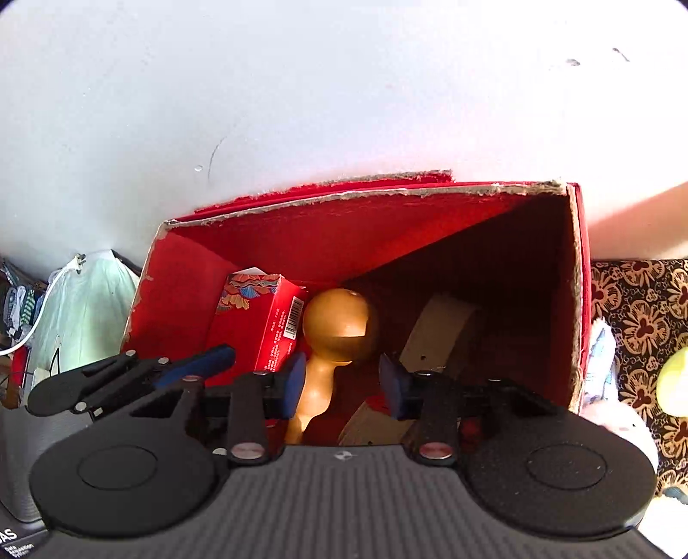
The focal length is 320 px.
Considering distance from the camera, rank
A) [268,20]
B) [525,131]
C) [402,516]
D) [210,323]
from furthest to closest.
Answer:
1. [210,323]
2. [525,131]
3. [268,20]
4. [402,516]

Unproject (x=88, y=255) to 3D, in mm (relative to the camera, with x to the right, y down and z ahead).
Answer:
(-364, -41, 338)

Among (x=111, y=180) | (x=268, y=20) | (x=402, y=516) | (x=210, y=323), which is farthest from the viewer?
(x=210, y=323)

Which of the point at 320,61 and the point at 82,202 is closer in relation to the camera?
the point at 320,61

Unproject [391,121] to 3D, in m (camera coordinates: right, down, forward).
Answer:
(0.019, -0.071, 0.126)

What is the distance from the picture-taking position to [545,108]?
0.098 m

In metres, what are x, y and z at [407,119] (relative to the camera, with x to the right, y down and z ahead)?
(0.025, -0.071, 0.123)

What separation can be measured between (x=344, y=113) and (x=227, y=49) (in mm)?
59

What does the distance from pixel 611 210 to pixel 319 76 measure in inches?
6.76

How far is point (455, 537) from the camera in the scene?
36 millimetres

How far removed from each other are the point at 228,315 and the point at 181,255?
0.063m

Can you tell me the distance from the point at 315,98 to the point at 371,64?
0.030 m

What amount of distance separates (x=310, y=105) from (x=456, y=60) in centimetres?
6.5

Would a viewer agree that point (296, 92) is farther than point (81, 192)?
No

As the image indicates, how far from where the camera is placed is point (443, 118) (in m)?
0.119

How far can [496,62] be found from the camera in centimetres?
8.8

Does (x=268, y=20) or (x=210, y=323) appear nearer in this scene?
(x=268, y=20)

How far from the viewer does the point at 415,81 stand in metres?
0.105

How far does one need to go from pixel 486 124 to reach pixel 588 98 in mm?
49

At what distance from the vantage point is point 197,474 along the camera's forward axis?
0.154 ft

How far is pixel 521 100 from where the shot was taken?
9.9 centimetres

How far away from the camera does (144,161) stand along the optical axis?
6.46 inches

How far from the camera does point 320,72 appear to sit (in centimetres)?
10.7
